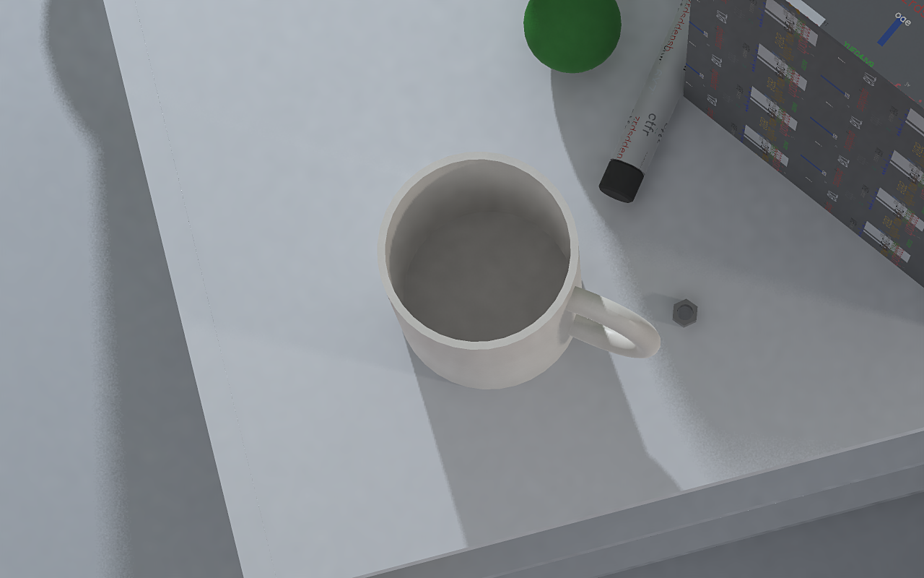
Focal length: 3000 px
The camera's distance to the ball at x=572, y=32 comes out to 1.20 m.
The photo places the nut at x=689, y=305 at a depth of 1.21 m.
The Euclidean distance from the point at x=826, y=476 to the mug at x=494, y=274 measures 0.21 m.
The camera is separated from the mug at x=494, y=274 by 1.22 m.
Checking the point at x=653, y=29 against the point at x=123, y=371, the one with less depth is the point at x=653, y=29.
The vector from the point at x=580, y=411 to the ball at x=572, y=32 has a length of 0.15 m.
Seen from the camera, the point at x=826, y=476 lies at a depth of 1.34 m.
